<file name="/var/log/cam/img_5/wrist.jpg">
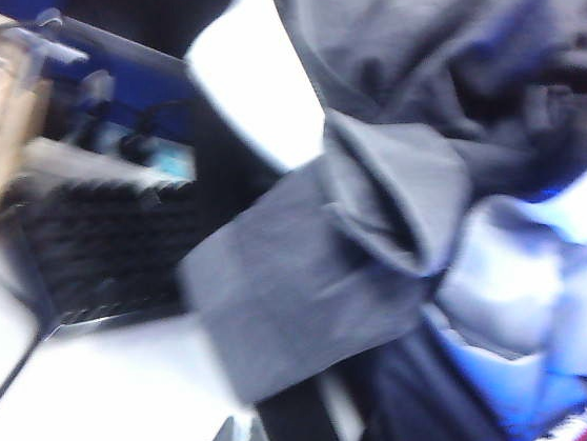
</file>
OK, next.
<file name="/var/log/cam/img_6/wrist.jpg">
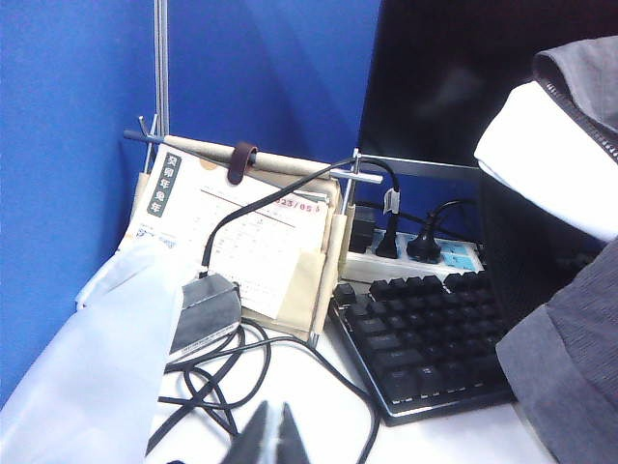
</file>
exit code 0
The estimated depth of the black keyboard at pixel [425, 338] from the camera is 37.2cm.
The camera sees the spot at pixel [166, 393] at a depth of 31.8cm.
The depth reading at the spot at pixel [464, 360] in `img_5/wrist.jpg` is 30.5cm.
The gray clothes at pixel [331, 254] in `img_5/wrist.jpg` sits 28.5cm from the camera.
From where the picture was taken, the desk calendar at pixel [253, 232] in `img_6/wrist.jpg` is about 39.3cm away.
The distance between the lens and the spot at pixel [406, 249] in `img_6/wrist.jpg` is 53.0cm.
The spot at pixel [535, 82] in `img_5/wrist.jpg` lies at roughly 31.5cm from the camera.
